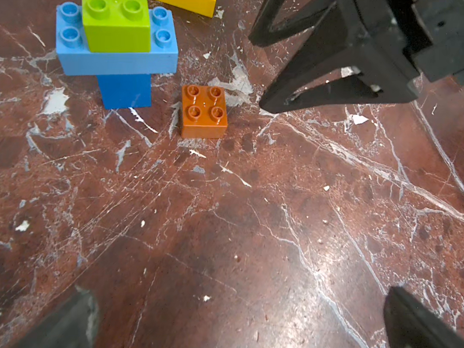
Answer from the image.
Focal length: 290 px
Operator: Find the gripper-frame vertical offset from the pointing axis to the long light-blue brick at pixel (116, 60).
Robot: up 2.0 inches
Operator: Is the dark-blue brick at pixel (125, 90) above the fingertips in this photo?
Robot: yes
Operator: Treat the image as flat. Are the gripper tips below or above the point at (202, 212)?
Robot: below
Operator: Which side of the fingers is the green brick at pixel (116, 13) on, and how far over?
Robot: left 2.5 inches
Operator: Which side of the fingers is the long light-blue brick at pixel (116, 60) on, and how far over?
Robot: left 2.8 inches
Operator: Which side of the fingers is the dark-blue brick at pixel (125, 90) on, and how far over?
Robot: left 3.1 inches
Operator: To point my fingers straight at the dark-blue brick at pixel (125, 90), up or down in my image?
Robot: up
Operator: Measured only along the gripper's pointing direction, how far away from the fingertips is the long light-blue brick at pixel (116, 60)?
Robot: 4.1 inches
